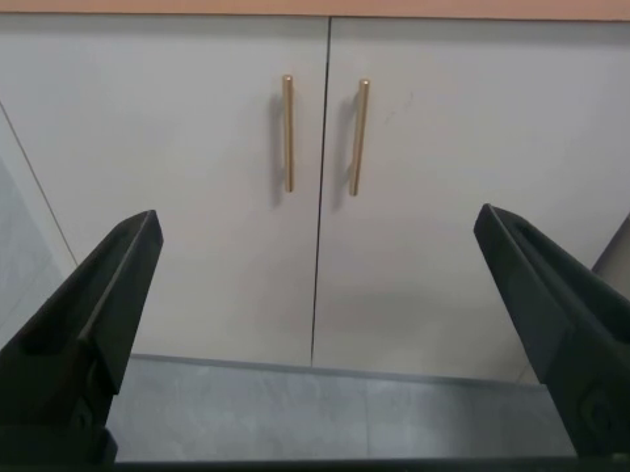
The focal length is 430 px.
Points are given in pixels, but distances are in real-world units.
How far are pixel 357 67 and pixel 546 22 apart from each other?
6.97 inches

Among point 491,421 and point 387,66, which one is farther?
point 491,421

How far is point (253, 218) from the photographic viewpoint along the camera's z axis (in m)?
0.576

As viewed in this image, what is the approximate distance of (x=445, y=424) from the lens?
0.855 meters

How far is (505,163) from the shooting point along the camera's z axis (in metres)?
0.504

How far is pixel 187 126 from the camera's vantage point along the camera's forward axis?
1.598ft

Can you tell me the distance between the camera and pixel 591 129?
1.548ft

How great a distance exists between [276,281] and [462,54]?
401 millimetres

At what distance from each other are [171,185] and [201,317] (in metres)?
0.282

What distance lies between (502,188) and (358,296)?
26.8 cm

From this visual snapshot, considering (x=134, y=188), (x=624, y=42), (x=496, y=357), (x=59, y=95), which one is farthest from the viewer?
(x=496, y=357)

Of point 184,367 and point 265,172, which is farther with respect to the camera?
point 184,367

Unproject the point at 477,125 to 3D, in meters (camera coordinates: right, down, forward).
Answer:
(0.176, -0.121, 0.475)

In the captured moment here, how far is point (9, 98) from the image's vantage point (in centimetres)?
47.4

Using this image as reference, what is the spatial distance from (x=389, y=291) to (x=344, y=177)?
0.733 ft

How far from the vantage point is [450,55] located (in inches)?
16.77

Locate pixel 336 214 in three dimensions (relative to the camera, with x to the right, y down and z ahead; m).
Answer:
(0.026, -0.028, 0.567)

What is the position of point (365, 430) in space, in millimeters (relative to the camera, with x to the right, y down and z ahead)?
(98, 389, 837)

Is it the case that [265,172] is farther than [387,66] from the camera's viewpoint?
Yes

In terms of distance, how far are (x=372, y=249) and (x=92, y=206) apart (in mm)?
400

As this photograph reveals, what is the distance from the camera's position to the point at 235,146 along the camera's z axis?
19.80 inches

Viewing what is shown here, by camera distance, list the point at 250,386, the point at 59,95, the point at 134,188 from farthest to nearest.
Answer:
the point at 250,386
the point at 134,188
the point at 59,95

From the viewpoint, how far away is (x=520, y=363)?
2.555ft
